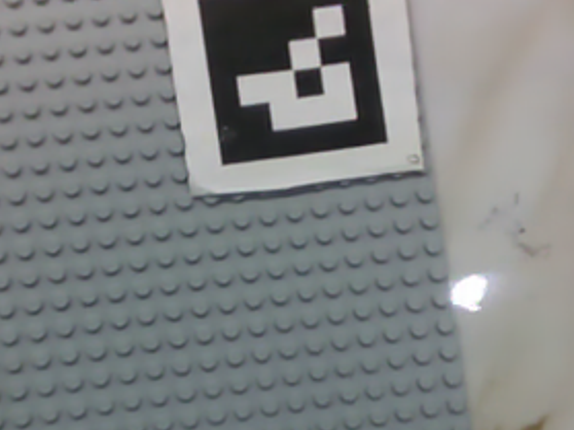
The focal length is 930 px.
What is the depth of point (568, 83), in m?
0.286
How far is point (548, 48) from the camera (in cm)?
28.5
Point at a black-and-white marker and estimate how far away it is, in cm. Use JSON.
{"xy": [289, 44], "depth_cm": 27.5}
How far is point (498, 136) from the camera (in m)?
0.284
